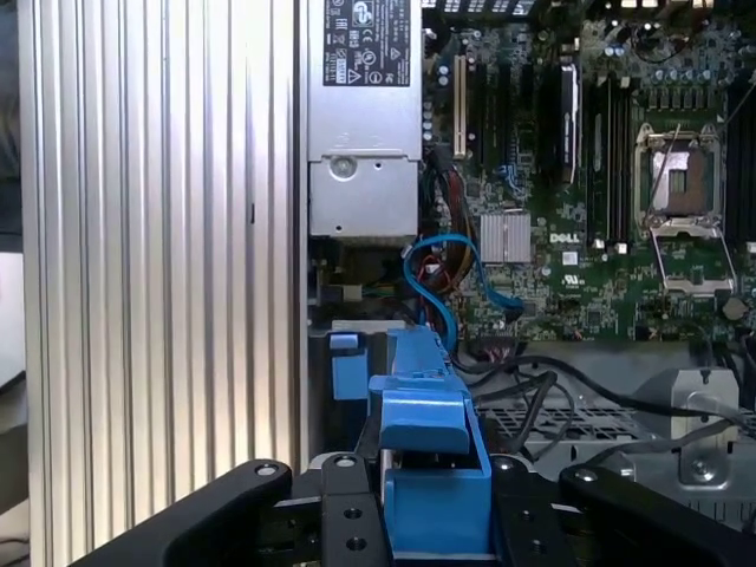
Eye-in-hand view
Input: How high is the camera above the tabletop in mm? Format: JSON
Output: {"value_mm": 431}
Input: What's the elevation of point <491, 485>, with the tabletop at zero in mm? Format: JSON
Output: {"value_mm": 327}
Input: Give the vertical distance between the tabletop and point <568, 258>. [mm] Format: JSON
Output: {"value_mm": 16}
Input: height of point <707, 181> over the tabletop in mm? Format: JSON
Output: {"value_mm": 19}
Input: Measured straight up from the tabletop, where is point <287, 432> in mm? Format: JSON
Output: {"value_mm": 0}
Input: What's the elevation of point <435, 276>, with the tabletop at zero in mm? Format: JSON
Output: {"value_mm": 64}
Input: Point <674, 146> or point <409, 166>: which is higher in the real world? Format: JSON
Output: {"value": "point <409, 166>"}
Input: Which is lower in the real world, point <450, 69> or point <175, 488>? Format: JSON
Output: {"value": "point <175, 488>"}
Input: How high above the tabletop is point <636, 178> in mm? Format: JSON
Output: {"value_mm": 20}
